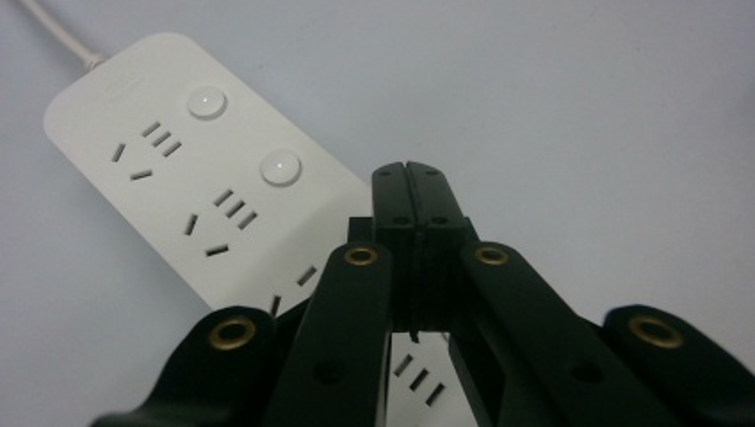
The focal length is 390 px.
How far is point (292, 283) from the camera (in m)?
0.130
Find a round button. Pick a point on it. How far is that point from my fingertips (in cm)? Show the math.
Where the fingertips would meet: at (394, 196), depth ≈ 10.8 cm
Round button: at (280, 166), depth ≈ 14.3 cm
Ahead = object depth - fingertip depth = 14.3 - 10.8 = 3.5 cm
Right of the fingertips ≈ -4.1 cm
Down from the fingertips ≈ -1.3 cm
Total distance = √(ahead² + right² + down²) = √(3.5² + (-4.1)² + (-1.3)²) = 5.5 cm
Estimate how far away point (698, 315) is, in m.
0.162
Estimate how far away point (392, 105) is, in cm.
19.3
